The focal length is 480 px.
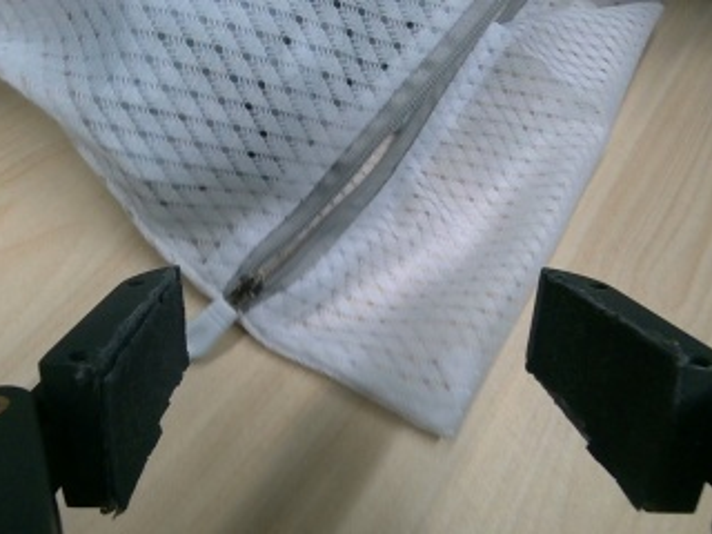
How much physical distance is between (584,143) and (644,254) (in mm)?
52

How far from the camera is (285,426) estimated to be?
0.430 ft

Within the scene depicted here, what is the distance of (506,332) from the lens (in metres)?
0.158

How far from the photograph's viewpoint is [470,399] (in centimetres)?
14.5

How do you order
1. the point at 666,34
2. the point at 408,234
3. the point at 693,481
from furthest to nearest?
the point at 666,34
the point at 408,234
the point at 693,481

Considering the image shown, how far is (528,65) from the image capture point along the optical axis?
204mm

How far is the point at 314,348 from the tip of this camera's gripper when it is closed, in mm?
35

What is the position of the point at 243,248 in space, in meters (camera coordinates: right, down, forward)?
(-0.033, -0.006, 0.140)

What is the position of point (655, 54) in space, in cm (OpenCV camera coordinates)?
(14.4, -10.3, 24.5)

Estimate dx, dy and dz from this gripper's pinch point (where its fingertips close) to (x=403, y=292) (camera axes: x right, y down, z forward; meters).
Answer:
(0.015, 0.001, 0.043)

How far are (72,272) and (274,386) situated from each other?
0.228 ft

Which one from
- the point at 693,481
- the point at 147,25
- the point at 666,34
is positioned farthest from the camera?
the point at 666,34

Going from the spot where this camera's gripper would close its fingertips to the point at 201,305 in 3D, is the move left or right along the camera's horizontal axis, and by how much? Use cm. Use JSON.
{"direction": "left", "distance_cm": 4.7}

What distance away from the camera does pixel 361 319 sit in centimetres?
15.0

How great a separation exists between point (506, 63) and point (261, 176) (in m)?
0.125

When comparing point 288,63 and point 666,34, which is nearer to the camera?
point 288,63

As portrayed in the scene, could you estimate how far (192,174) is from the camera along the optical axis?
0.420ft

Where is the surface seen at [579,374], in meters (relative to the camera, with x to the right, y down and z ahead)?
(0.039, 0.019, 0.087)

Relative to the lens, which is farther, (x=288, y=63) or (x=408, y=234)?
(x=408, y=234)

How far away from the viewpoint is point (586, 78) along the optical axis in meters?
0.209

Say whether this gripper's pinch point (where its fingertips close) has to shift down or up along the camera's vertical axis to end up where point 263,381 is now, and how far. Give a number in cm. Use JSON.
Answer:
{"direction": "down", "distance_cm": 2.5}

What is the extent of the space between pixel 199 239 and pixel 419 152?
9.1 centimetres

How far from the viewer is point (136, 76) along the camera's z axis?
0.119m

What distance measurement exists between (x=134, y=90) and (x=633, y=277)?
17.3 centimetres

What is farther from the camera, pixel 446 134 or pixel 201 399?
pixel 446 134

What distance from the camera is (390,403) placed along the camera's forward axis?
14.0 centimetres

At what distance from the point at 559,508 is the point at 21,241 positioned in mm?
174
